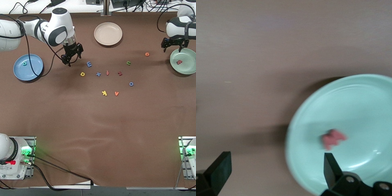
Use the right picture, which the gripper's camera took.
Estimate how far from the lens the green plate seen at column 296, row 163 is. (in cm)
The camera is 22.8 cm from the green plate seen at column 296, row 163.
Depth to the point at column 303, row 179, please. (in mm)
The depth is 232 mm.
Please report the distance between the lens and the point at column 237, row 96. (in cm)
The depth is 21.6 cm.
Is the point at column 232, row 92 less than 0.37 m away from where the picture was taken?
Yep
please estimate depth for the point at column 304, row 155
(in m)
Around 0.238 m.
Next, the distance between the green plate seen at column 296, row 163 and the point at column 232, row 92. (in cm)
13.6 cm
